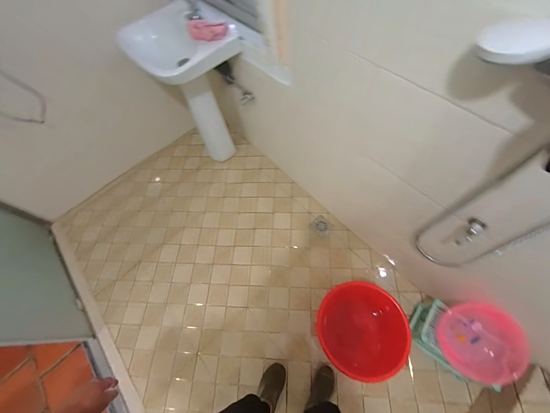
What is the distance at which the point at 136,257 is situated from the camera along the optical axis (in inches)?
54.04

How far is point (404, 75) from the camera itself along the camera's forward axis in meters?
0.90

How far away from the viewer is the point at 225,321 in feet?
3.96

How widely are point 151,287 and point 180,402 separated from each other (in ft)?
1.78

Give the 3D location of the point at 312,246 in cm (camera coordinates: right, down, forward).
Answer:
(20.3, 21.9, 132.7)

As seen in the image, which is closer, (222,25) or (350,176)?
(222,25)

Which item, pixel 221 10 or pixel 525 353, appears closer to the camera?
pixel 525 353

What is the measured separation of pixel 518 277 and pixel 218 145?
160.6cm

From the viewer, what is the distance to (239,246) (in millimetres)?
1370

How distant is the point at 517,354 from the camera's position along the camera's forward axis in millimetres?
809

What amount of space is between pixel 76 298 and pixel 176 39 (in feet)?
4.64

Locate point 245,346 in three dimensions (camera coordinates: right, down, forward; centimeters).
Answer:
(-14.3, 66.7, 116.1)

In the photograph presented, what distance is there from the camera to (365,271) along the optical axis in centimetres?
124.4

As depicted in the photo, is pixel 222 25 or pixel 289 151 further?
pixel 289 151

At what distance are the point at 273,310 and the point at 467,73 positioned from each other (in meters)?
1.14

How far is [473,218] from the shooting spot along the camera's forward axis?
0.68 m

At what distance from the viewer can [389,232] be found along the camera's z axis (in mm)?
1315

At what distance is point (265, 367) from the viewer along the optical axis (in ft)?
3.66

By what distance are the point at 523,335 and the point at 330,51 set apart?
1.18m

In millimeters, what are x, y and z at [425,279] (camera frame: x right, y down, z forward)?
(728, 353, 1177)

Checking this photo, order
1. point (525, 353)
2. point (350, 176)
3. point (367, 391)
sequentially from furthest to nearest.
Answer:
point (350, 176), point (367, 391), point (525, 353)

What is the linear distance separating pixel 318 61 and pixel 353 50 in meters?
0.13

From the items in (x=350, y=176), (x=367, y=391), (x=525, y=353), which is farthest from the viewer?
(x=350, y=176)
